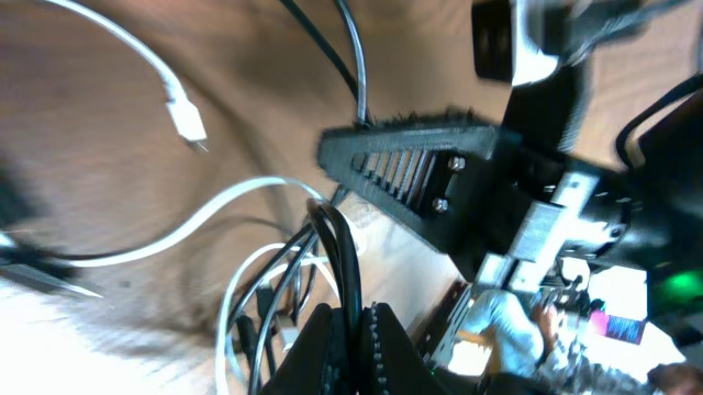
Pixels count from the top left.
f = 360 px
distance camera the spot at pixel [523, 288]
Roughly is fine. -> ~6 inches
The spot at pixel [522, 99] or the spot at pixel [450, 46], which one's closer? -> The spot at pixel [522, 99]
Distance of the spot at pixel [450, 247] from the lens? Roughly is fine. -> ~7 inches
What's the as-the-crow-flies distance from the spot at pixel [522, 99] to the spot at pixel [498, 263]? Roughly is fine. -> ~3 inches
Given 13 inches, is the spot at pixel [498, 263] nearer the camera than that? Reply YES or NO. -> YES
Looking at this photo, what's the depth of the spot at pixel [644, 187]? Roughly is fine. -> ~7 inches
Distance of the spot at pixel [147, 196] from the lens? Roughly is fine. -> ~7 inches
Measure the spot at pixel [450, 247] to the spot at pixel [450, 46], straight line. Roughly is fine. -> ~15 inches
